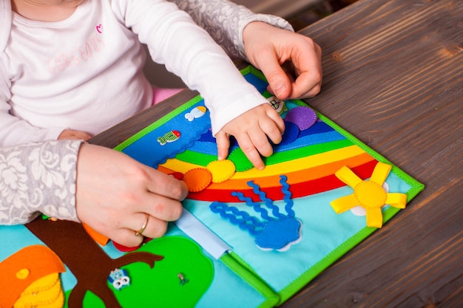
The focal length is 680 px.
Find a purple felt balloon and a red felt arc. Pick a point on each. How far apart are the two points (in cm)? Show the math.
Purple felt balloon: at (302, 117), depth ≈ 70.5 cm
Red felt arc: at (294, 187), depth ≈ 64.4 cm
Difference in the image plane ≈ 7.2 cm
Depth difference = 70.5 - 64.4 = 6.1 cm
Distance = √(difference in the image plane² + depth difference²) = √(7.2² + 6.1²) = 9.4 cm
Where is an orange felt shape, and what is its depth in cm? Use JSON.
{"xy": [197, 179], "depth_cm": 66.3}
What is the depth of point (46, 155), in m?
0.626
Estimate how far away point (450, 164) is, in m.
0.644
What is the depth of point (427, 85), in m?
0.719
